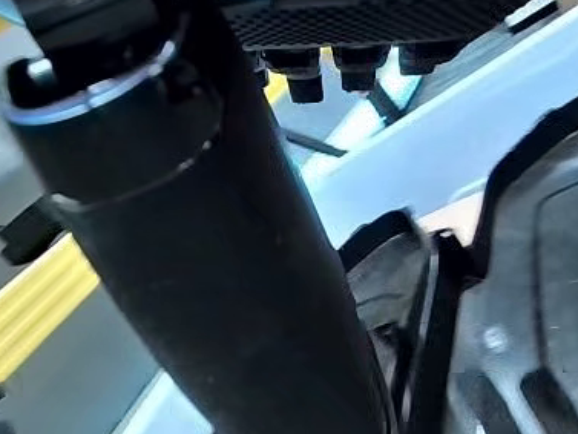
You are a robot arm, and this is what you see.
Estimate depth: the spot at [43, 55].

Its depth is about 0.055 metres.

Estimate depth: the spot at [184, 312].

Its depth is about 0.063 metres.

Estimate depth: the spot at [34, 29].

Its depth is about 0.051 metres.

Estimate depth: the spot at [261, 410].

Its depth is about 0.072 metres.

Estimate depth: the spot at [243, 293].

Its depth is about 0.063 metres.

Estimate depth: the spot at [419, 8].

Its depth is about 0.059 metres.

